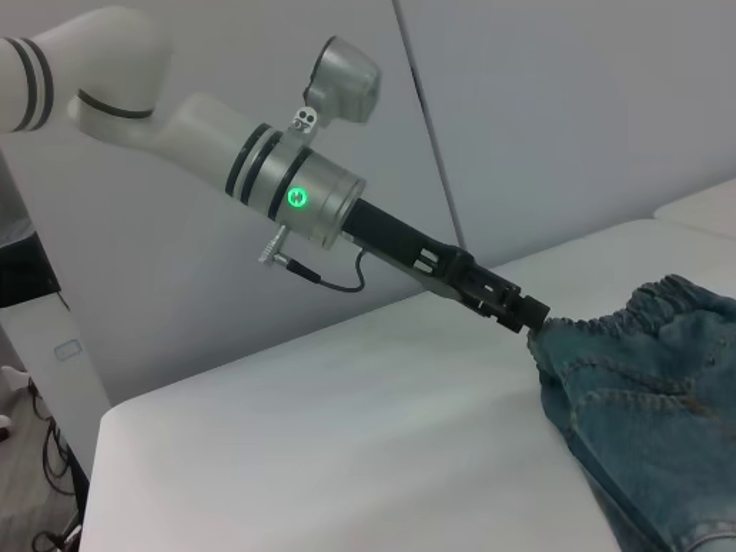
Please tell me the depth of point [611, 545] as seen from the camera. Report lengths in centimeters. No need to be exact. 43
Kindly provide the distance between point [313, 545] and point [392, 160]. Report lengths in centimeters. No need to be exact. 43
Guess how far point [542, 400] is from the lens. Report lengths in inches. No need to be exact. 23
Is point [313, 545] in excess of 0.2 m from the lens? Yes.
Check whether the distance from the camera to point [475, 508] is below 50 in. Yes.
